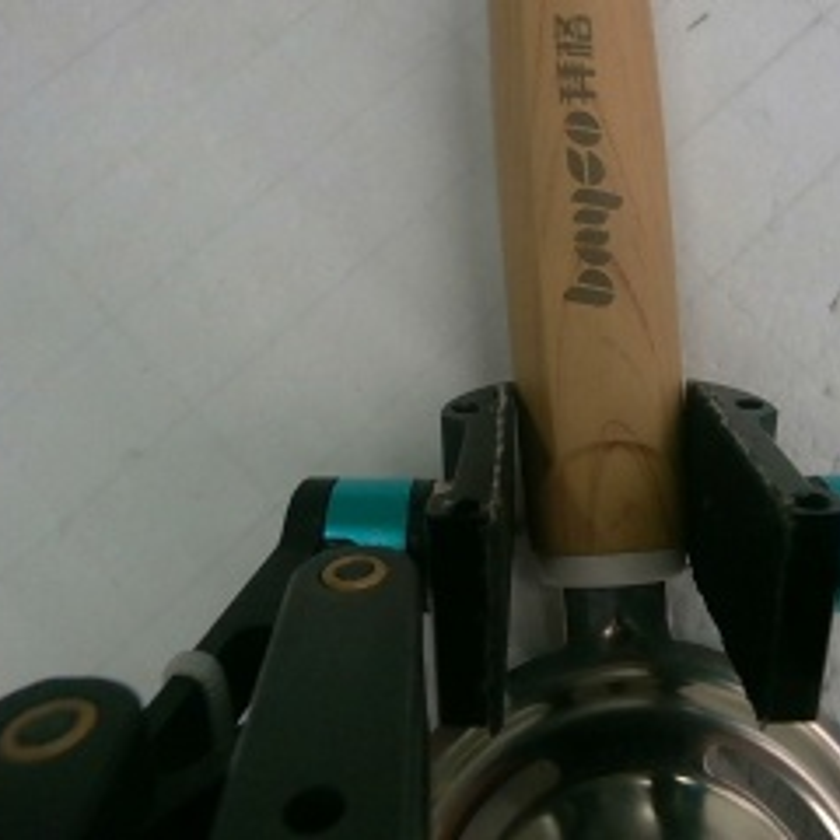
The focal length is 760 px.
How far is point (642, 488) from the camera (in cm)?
8.5
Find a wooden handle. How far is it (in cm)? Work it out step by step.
Position in the image: (579, 134)
Edges: (507, 296), (675, 283)
Span in the image = √((675 - 507)² + (296 - 283)²) = 169 px
True span ≈ 2.0 cm
Distance = focal length × true span / span in the image = 760 × 2.0 / 169 = 9.0 cm
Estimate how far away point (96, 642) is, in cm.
10.7
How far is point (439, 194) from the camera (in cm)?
12.0
